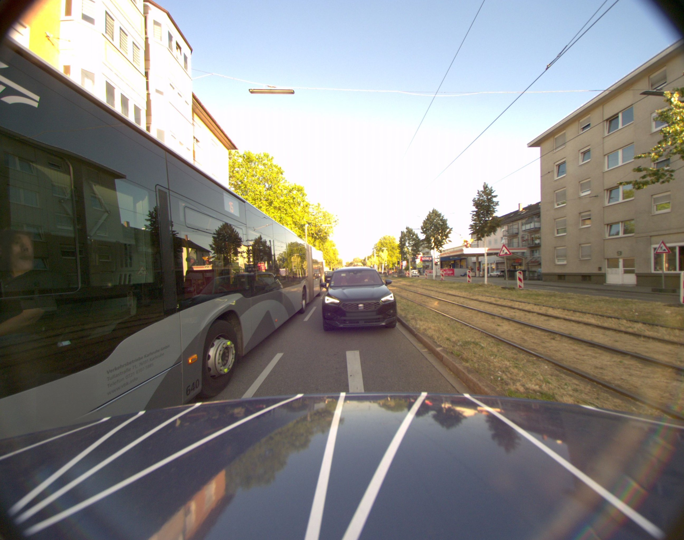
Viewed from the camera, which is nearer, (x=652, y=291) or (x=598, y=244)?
(x=652, y=291)

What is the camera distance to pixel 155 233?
210 centimetres

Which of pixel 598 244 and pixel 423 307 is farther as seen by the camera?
pixel 598 244

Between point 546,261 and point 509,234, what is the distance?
3020cm

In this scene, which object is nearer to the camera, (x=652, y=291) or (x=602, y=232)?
(x=652, y=291)

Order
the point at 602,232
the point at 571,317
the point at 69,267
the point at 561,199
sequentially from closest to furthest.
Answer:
the point at 69,267, the point at 571,317, the point at 602,232, the point at 561,199

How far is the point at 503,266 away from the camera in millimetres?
54851

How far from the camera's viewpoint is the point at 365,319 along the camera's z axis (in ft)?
18.0

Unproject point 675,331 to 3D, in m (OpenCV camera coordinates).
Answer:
(7.88, 1.40, 5.69)

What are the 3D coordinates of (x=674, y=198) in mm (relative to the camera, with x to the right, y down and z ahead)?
(20438, -4553, 14826)

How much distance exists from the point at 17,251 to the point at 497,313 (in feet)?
33.9

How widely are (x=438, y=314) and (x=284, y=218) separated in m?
25.7

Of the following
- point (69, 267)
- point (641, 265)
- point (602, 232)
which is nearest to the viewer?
point (69, 267)

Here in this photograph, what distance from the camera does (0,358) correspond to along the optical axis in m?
1.24

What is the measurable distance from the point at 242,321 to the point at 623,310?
12.0 m

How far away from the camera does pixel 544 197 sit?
79.6 feet

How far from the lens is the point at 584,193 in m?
20.4

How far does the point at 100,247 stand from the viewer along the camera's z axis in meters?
1.71

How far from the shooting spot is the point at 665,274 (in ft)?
50.0

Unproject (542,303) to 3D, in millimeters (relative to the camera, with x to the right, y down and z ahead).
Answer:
(8500, 1331, 10229)

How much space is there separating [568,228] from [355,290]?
25688mm

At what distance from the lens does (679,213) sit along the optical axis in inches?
576

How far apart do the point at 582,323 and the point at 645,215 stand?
1753 cm
